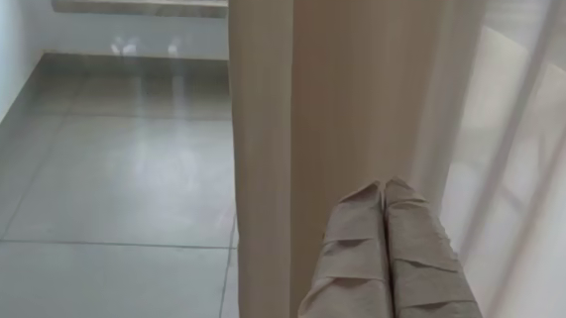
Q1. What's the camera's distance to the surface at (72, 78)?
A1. 2157 millimeters

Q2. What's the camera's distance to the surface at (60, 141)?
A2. 1925 millimeters

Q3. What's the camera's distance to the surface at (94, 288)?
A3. 1502 millimeters

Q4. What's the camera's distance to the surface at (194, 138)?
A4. 1927 millimeters

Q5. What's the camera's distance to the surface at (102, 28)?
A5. 2158 millimeters

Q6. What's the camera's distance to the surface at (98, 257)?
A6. 1578 millimeters

